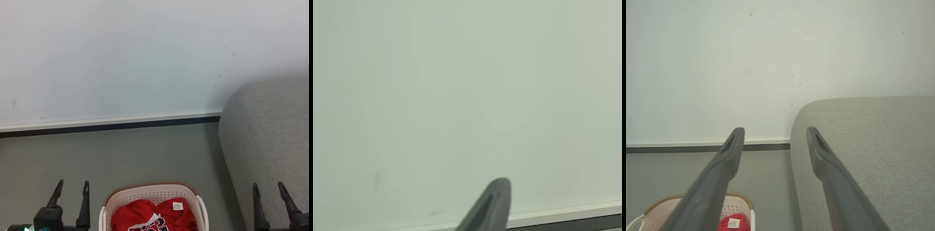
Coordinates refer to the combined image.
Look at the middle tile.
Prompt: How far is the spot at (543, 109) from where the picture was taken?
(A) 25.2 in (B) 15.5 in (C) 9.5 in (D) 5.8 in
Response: A

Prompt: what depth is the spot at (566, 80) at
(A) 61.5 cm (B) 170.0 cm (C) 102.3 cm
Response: A

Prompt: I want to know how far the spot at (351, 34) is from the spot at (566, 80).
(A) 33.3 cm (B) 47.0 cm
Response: A

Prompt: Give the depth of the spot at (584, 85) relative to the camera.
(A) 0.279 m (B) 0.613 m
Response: B

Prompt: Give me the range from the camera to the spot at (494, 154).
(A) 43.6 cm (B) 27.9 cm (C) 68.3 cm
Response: C

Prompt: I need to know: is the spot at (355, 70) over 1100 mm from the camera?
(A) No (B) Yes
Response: A

